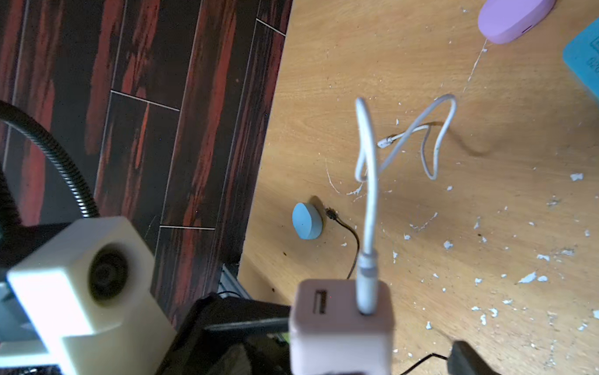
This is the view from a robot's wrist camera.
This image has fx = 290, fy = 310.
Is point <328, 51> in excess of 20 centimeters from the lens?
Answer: yep
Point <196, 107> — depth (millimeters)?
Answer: 652 millimeters from the camera.
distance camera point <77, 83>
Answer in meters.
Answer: The depth is 0.548 meters.
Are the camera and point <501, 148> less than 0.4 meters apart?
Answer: yep
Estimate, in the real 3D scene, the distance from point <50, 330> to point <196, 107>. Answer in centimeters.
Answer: Estimated: 59.9 centimeters.
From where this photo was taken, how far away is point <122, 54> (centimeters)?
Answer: 57.1 centimeters from the camera.
